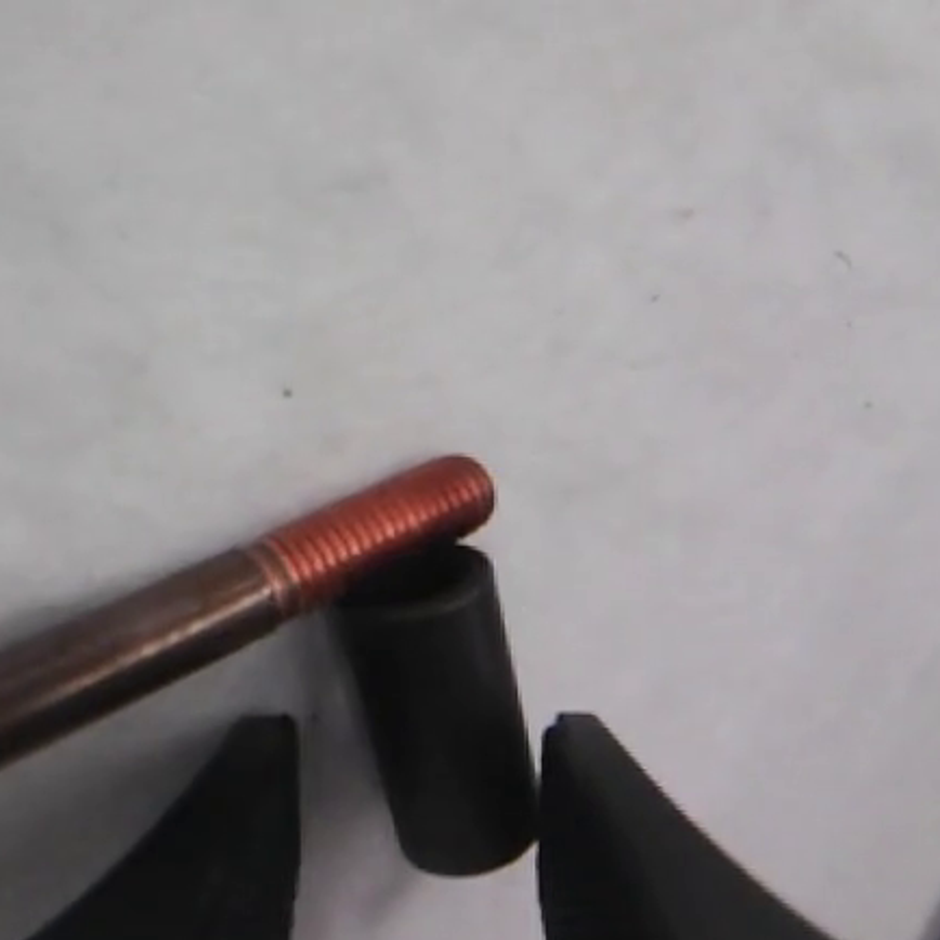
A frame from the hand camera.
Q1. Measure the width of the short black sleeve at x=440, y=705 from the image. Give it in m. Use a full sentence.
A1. Width-wise, the short black sleeve at x=440, y=705 comes in at 0.017 m.

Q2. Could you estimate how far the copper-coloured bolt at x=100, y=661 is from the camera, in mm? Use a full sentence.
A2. In this image, the depth of the copper-coloured bolt at x=100, y=661 is roughly 101 mm.

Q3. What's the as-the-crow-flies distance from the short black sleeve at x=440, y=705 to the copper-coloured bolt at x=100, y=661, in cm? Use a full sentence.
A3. From the short black sleeve at x=440, y=705 to the copper-coloured bolt at x=100, y=661 it is 3.6 cm.

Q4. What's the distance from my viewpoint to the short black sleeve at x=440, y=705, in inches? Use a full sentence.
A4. From the lens, the short black sleeve at x=440, y=705 is about 4.5 in away.

